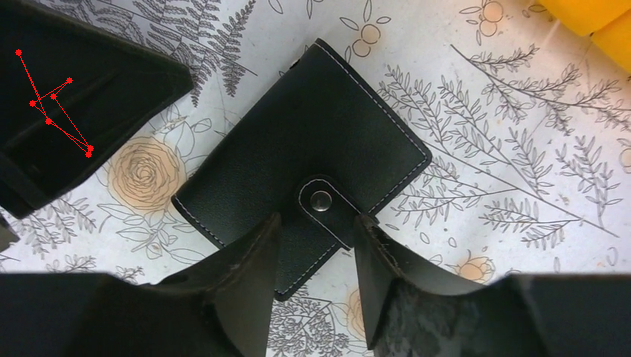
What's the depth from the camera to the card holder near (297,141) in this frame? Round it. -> Maybe 15 centimetres.
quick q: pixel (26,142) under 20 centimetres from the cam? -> Yes.
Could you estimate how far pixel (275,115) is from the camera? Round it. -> Depth: 15 centimetres.
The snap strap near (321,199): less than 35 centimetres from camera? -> Yes.
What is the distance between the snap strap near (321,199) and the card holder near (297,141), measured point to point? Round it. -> About 3 centimetres, straight-line.
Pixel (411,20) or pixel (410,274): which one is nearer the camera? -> Pixel (410,274) is nearer the lens.
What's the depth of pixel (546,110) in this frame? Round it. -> 16 centimetres from the camera.
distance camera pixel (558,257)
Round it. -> Somewhere near 18 centimetres.
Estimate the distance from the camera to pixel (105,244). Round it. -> 17 centimetres, roughly.
